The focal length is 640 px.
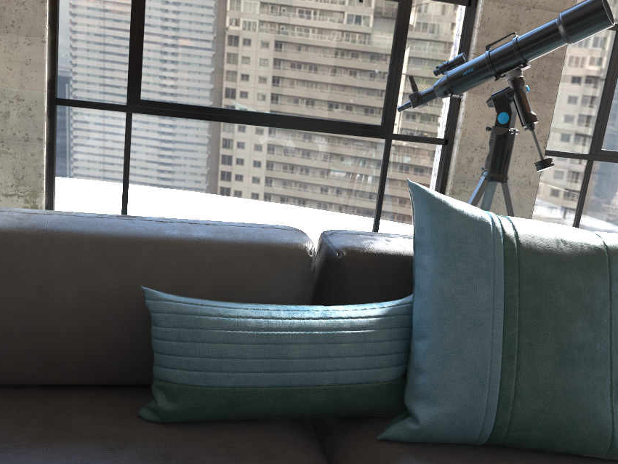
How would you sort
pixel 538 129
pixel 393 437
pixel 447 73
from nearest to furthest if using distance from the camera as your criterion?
1. pixel 393 437
2. pixel 447 73
3. pixel 538 129

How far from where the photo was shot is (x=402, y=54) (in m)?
2.89

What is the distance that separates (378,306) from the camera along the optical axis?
129 centimetres

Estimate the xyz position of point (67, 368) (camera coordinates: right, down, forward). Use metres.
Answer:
(-0.47, 0.26, 1.25)

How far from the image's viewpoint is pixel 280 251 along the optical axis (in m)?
1.33

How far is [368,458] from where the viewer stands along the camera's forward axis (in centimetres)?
116

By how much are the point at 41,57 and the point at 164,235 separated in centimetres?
158

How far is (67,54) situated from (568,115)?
7.58 ft

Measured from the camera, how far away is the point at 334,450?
1.23 meters

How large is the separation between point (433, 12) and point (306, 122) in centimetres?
75

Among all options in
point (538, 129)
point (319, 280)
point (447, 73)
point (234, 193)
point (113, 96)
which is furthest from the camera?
point (538, 129)

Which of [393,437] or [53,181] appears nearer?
[393,437]

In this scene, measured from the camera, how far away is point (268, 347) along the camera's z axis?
117cm

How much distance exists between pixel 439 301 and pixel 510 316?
0.13 metres

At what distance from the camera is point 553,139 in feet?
10.4

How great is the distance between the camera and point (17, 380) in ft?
4.08

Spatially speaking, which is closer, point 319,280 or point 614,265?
point 614,265

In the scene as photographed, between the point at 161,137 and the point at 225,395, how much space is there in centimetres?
181

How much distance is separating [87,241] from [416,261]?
2.11 ft

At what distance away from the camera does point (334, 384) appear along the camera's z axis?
120cm

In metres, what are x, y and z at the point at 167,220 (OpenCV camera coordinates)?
(-0.30, -0.02, 1.37)

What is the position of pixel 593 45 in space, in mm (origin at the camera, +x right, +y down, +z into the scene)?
(1367, -895, 3098)

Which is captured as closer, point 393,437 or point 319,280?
point 393,437
